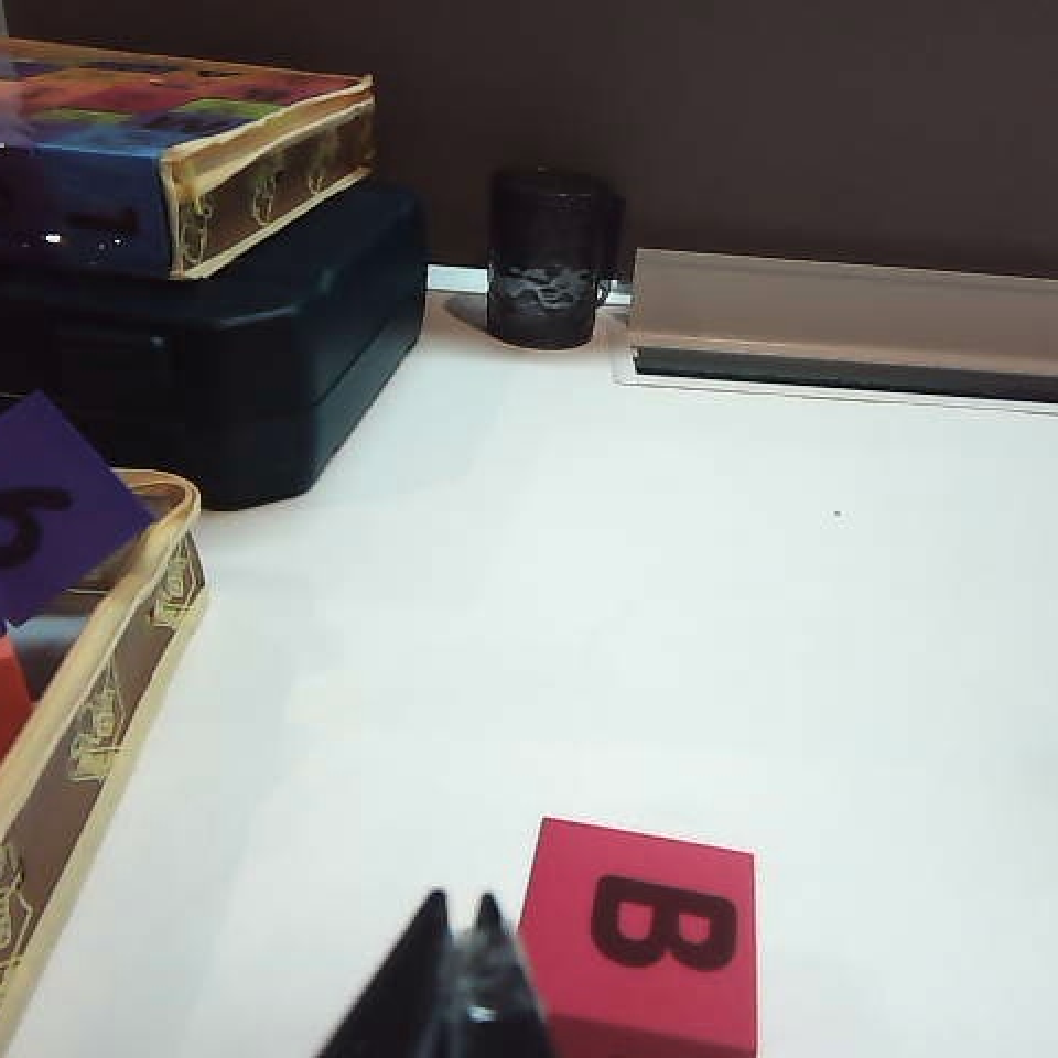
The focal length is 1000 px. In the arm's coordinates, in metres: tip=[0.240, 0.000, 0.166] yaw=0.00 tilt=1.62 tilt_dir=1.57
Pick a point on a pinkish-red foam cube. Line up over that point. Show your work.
Pinkish-red foam cube: pixel (642, 937)
Spot straight below the gripper: below the picture
Error right in the picture: about 0.031 m
Error up in the picture: about 0.083 m
Picture right, in the arm's axes = (cos(yaw), sin(yaw)) = (cos(0.00), sin(0.00)) = (1.000, 0.000)
Picture up, in the arm's axes = (-sin(yaw), cos(yaw)) = (0.000, 1.000)
Move = error right * picture right + error up * picture up = 0.031 * (1.000, 0.000) + 0.083 * (0.000, 1.000) = (0.031, 0.083) m
Goal = tip + move = (0.240, 0.000) + (0.031, 0.083) = (0.271, 0.083) m
Distance to move = sqrt(0.031^2 + 0.083^2) = 0.089 m
Lined up already (within 0.02 m)? 0.089 >= 0.02, so no
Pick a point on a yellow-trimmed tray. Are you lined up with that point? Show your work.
Yellow-trimmed tray: pixel (42, 761)
Spot straight below the gripper: below the picture
Error right in the picture: about -0.115 m
Error up in the picture: about 0.130 m
Picture right, in the arm's axes = (cos(yaw), sin(yaw)) = (cos(0.00), sin(0.00)) = (1.000, 0.000)
Picture up, in the arm's axes = (-sin(yaw), cos(yaw)) = (0.000, 1.000)
Move = error right * picture right + error up * picture up = -0.115 * (1.000, 0.000) + 0.130 * (0.000, 1.000) = (-0.115, 0.130) m
Goal = tip + move = (0.240, 0.000) + (-0.115, 0.130) = (0.125, 0.130) m
Distance to move = sqrt((-0.115)^2 + 0.130^2) = 0.174 m
Lined up (within 0.02 m)? 0.174 >= 0.02, so no
